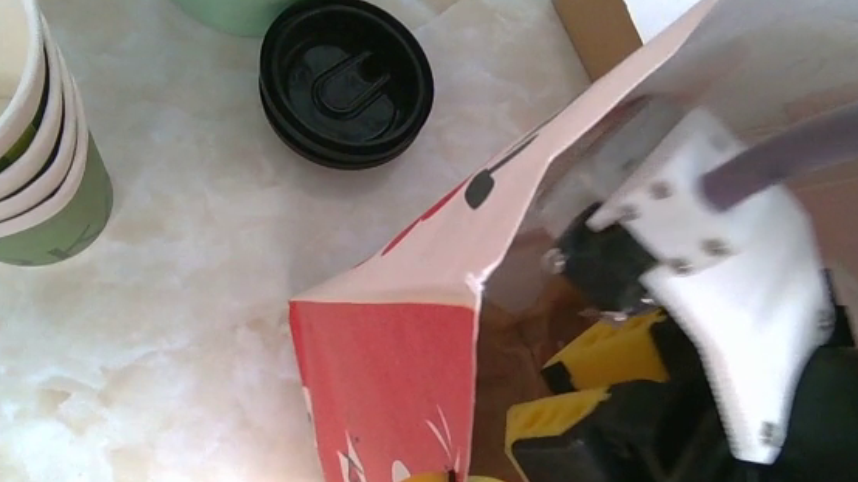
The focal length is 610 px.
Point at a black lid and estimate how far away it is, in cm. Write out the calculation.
Position in the image: (347, 90)
Edge pixels: (260, 82), (432, 82)
Apparent span = 432 − 260 = 172 px
Real span ≈ 9.0 cm
Depth = focal length × real span ÷ apparent span = 610 × 9.0 ÷ 172 = 31.9 cm
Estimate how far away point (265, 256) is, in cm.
32.1
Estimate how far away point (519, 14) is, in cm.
39.2
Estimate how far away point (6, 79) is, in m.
0.23
